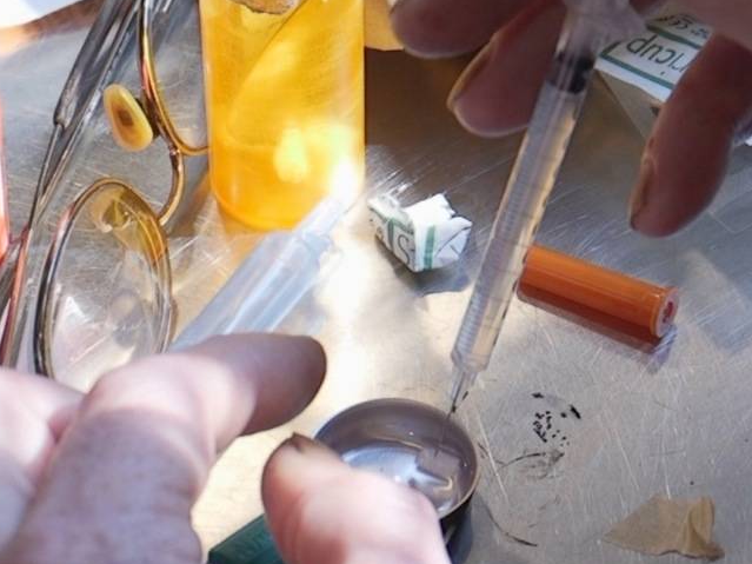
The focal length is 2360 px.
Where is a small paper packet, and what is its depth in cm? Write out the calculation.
Pixel: (420, 231)
Endpoints: (367, 207), (466, 245)
Span in pixels = sqrt((466 - 367)^2 + (245 - 207)^2) = 106 px
Actual span: about 2.2 cm
Distance from the camera = focal length * actual span / span in pixels = 2360 * 2.2 / 106 = 49.0 cm
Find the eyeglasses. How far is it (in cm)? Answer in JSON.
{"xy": [113, 214], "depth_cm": 48.4}
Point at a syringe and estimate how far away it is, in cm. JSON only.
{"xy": [541, 151], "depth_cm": 42.9}
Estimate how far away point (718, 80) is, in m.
0.44
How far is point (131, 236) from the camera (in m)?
0.49
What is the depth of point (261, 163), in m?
0.49
